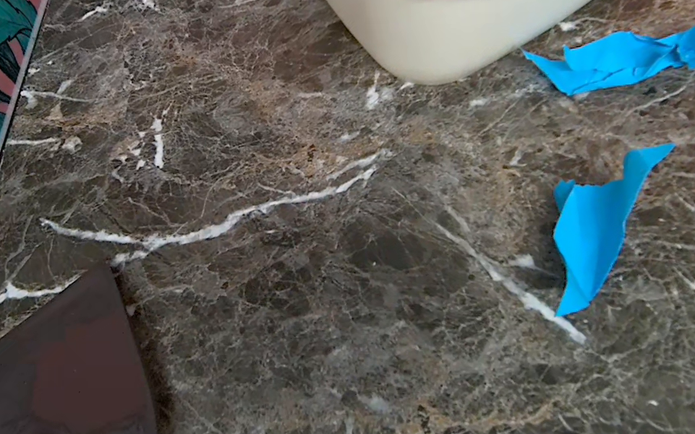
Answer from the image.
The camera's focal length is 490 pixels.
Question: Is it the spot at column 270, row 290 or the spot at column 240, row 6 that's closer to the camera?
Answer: spot at column 270, row 290

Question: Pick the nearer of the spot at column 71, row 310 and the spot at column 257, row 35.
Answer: spot at column 71, row 310

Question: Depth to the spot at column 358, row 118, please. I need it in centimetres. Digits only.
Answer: 30.6

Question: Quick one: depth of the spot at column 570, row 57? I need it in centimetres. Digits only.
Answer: 28.0

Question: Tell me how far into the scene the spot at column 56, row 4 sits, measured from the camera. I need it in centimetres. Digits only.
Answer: 40.0

